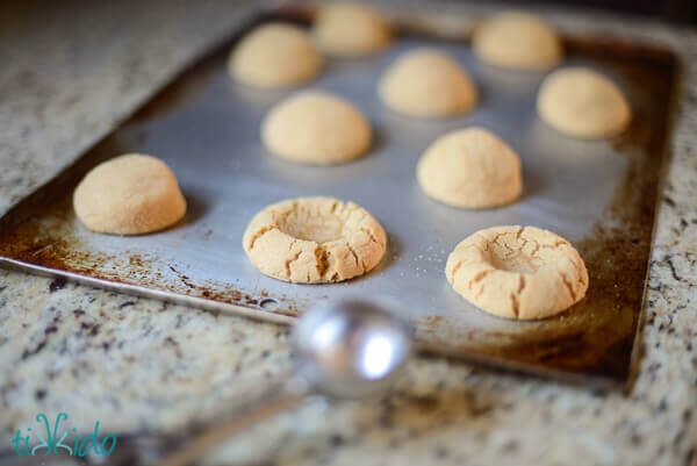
<question>The spoon bowl — depth?
1. 0.254 meters
2. 0.099 meters
3. 0.158 meters
4. 0.062 meters</question>
<answer>1</answer>
<question>In the actual world, the round dough ball at 314,241 is how far from the spoon bowl at 351,348?
1. 0.045 meters
2. 0.077 meters
3. 0.226 meters
4. 0.132 meters</question>
<answer>2</answer>
<question>Could a parallel gripper set to 0.07 meters close around the spoon bowl?
1. No
2. Yes</question>
<answer>2</answer>
<question>Okay, and how long is the cookie dough ball at 517,272?
1. 0.011 meters
2. 0.018 meters
3. 0.046 meters
4. 0.029 meters</question>
<answer>3</answer>
